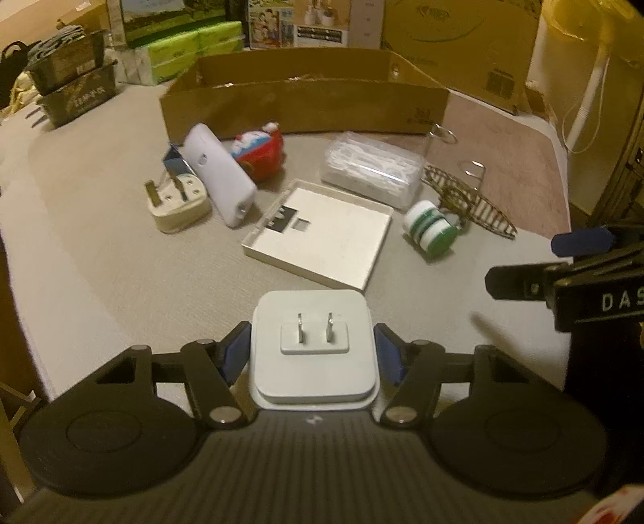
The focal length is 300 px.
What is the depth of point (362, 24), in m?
0.44
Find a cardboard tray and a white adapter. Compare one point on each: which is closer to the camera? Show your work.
Cardboard tray: pixel (306, 107), depth ≈ 29.9 cm
White adapter: pixel (312, 355), depth ≈ 12.2 cm
Comparison: 12.2 < 29.9
Closer: white adapter
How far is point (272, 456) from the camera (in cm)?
4.8
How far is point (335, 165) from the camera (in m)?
0.25
